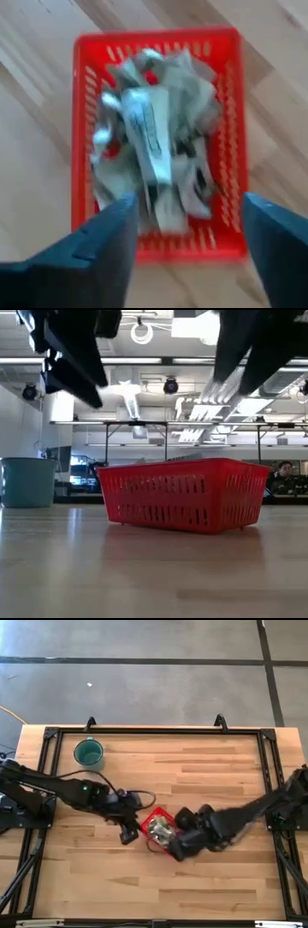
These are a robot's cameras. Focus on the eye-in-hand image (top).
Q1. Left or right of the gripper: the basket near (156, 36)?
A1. left

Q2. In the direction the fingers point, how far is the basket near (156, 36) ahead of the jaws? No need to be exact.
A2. about 0.11 meters

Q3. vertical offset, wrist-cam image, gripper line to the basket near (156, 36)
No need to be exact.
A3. 0.07 meters up

